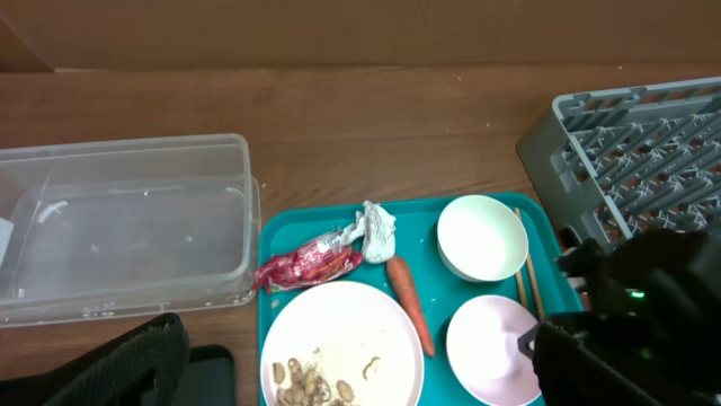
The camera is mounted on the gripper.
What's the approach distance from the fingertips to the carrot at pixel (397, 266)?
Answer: 31.6 cm.
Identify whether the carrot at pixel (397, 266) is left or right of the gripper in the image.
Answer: Right.
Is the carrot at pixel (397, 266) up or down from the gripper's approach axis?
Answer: Down.
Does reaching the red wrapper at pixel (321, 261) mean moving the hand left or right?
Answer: Left.
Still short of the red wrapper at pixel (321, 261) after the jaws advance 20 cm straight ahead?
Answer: Yes.
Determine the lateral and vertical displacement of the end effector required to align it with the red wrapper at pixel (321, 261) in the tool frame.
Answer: Left: 5.1 cm / down: 20.1 cm.
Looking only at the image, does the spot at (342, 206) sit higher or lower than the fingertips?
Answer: Higher.
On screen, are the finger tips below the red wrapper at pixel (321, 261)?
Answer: Yes.
